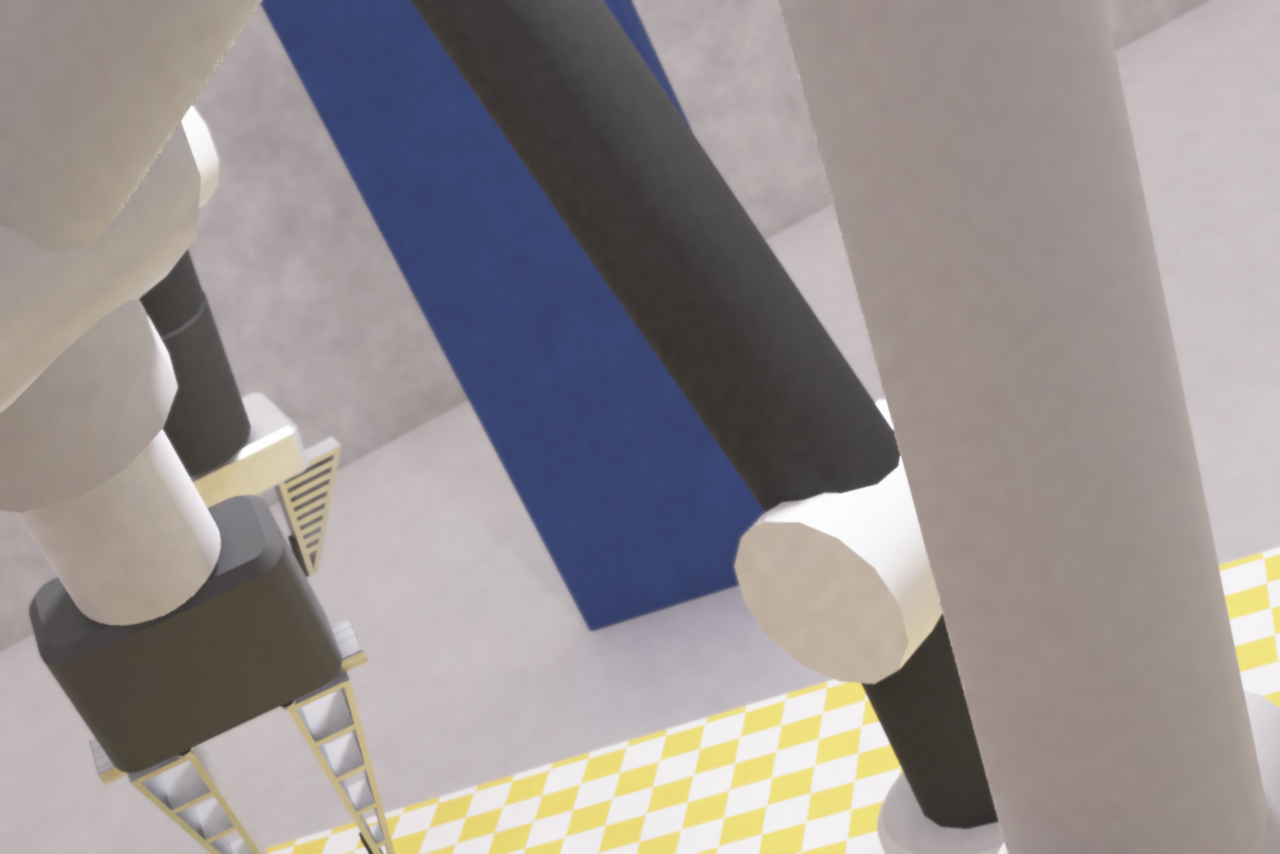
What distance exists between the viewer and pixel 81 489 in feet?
2.065

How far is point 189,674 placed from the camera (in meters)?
0.705

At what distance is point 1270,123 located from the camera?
3.362 meters

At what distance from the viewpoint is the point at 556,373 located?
107.72 inches

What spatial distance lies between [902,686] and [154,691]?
0.306m

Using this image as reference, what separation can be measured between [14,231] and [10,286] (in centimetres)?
1.3

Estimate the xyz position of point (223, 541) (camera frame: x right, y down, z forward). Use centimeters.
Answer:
(-12.1, 3.3, 70.0)

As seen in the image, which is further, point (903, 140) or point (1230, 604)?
point (1230, 604)

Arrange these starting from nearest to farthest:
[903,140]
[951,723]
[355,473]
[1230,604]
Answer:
[903,140] → [951,723] → [1230,604] → [355,473]

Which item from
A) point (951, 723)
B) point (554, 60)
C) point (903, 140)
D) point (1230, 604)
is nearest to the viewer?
point (903, 140)

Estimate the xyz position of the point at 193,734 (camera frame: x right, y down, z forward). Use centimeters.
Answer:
(-13.3, 9.2, 72.0)

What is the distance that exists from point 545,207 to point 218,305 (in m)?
1.144

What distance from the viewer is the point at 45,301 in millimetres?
579

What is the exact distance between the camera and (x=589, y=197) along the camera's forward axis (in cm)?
84.3

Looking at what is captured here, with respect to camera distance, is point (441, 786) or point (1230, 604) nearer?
point (1230, 604)

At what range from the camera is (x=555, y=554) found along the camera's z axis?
284.7 centimetres

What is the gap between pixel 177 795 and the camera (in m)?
0.753

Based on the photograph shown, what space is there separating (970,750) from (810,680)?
1.673 m

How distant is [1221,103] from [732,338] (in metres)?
2.814

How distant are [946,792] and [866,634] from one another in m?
0.085

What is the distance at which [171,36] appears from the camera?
21.20 inches

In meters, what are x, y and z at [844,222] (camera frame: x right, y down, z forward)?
(0.046, -0.046, 0.537)

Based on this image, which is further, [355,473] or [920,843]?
[355,473]
